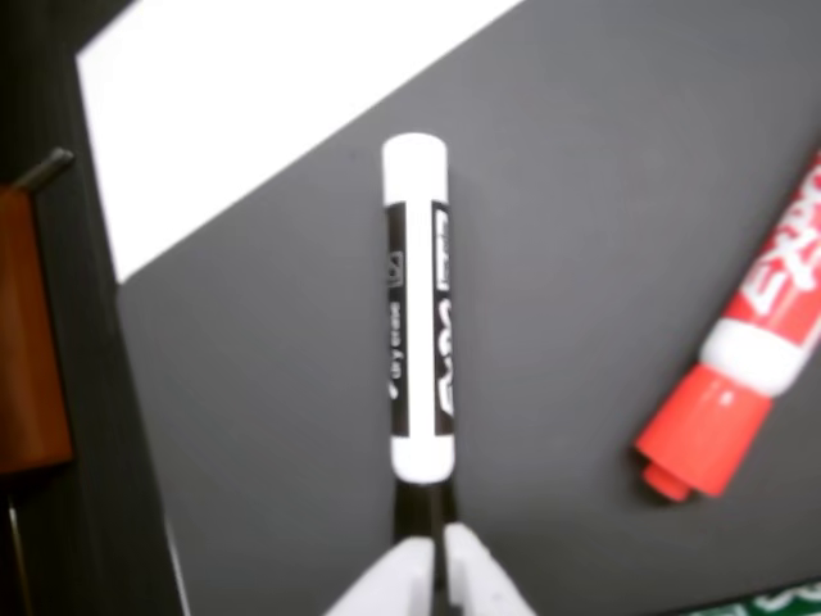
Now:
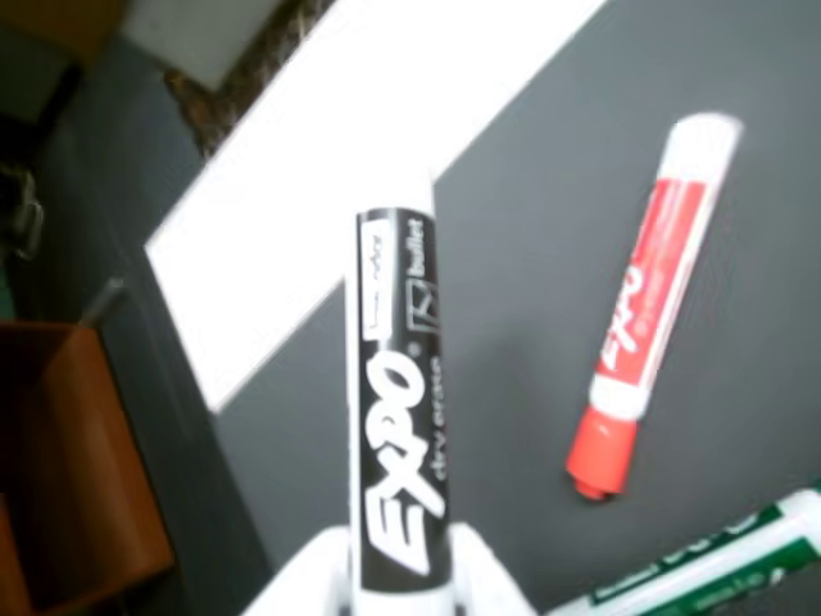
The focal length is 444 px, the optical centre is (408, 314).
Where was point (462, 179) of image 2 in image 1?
[553, 17]
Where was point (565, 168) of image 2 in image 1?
[711, 30]
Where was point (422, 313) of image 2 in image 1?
moved
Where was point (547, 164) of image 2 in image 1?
[685, 19]
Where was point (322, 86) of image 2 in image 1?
out of view
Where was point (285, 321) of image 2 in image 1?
[246, 181]
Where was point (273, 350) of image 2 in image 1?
[222, 219]
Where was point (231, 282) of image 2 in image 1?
[180, 117]
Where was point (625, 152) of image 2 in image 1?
[800, 27]
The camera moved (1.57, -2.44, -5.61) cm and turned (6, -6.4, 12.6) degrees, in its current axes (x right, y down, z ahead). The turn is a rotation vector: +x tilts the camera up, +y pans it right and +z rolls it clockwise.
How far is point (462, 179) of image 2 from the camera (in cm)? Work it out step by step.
Same point in image 1: (553, 17)
Lens distortion: small
With the camera's turn undone = (553, 17) rotated by (-6, 6.4, -12.6) degrees = (536, 43)
Disparity in y = 43 − 179 = -136 px
Pixels from centre = 43 − 314 = -271 px
Depth = (focal length × move down − pixels from centre × move ahead) / disparity = (444 × (-2.44) − (-271) × (-5.61)) / (-136) = (-1083.36 − 1520.31) / (-136) = -2603.67 / (-136) = 19.1 cm
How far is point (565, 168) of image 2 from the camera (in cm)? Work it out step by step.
Same point in image 1: (711, 30)
Lens distortion: small
With the camera's turn undone = (711, 30) rotated by (-6, 6.4, -12.6) degrees = (697, 10)
Disparity in y = 10 − 168 = -158 px
Pixels from centre = 10 − 314 = -304 px
Depth = (focal length × move down − pixels from centre × move ahead) / disparity = (444 × (-2.44) − (-304) × (-5.61)) / (-158) = (-1083.36 − 1705.44) / (-158) = -2788.8 / (-158) = 17.7 cm
